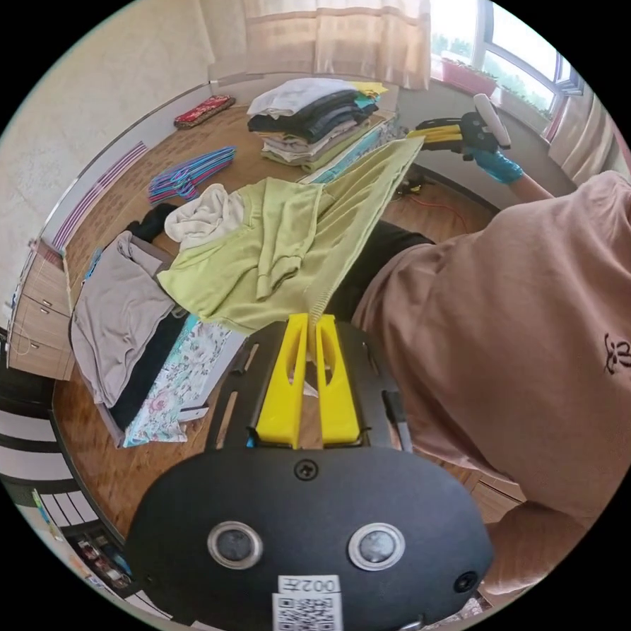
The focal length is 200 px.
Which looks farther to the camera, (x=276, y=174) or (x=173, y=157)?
(x=173, y=157)

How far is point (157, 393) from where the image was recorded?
521 millimetres

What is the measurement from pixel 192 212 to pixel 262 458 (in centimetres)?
87.3

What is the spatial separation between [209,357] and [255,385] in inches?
31.01

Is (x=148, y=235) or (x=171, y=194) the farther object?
(x=171, y=194)

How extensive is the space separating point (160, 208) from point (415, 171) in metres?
2.06

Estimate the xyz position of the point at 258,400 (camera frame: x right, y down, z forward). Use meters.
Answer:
(-0.021, 0.032, 0.070)

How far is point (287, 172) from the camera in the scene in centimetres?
72.8

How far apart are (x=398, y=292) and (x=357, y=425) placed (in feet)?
0.98

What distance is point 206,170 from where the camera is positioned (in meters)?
0.72

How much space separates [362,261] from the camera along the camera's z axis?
17.02 inches

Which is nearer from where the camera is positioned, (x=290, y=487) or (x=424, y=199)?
(x=290, y=487)

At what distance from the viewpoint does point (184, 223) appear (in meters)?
0.58

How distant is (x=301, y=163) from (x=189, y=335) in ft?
2.62

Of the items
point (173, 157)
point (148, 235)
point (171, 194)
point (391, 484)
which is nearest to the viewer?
point (391, 484)

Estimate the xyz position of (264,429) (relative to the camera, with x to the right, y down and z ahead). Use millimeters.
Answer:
(-18, 40, 61)

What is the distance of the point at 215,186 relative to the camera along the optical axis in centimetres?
66.3

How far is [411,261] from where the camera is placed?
13.39 inches

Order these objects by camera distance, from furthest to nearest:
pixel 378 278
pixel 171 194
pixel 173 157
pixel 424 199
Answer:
pixel 424 199
pixel 173 157
pixel 171 194
pixel 378 278

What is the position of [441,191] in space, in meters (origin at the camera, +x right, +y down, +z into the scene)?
(1.166, -1.132, 1.408)

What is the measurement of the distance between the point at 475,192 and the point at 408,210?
0.86m

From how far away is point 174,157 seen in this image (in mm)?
988

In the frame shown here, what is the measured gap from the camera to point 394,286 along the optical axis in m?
0.33
